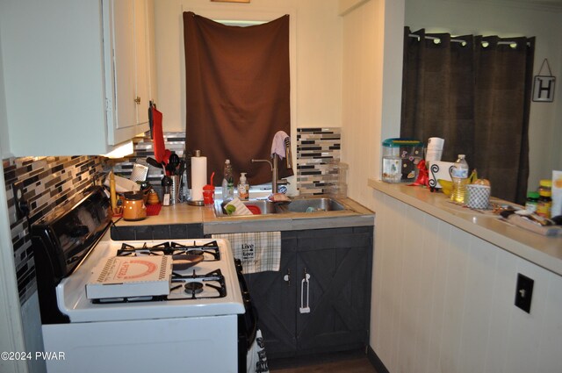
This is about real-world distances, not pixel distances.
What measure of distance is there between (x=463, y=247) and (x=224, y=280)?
100 cm

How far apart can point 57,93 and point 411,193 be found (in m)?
1.68

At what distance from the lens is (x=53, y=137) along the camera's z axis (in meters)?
1.44

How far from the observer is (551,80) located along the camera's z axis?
353cm

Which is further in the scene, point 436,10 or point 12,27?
point 436,10

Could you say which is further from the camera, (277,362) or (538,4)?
(538,4)

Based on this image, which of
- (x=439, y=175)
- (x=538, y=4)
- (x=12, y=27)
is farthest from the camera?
(x=538, y=4)

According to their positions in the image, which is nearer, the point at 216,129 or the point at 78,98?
the point at 78,98

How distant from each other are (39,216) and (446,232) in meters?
1.66

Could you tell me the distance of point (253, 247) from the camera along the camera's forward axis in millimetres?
2664

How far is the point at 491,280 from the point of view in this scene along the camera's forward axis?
171 centimetres

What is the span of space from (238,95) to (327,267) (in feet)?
4.43

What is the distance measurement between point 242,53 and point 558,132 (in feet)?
8.51

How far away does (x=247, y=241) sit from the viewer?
265 centimetres

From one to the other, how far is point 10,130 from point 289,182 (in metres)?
2.17

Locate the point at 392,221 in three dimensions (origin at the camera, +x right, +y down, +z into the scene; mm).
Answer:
(634, 200, 2568)

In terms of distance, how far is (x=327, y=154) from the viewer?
3400mm

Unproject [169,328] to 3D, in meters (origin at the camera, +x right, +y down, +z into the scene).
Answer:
(-0.38, 0.48, 1.51)

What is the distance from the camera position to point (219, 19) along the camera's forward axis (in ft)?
10.2

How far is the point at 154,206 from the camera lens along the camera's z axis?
285 cm

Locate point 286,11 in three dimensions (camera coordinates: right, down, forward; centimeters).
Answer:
(4, -124, 319)

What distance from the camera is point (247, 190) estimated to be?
126 inches

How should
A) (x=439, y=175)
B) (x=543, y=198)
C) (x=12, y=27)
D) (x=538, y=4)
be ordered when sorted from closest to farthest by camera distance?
1. (x=12, y=27)
2. (x=543, y=198)
3. (x=439, y=175)
4. (x=538, y=4)
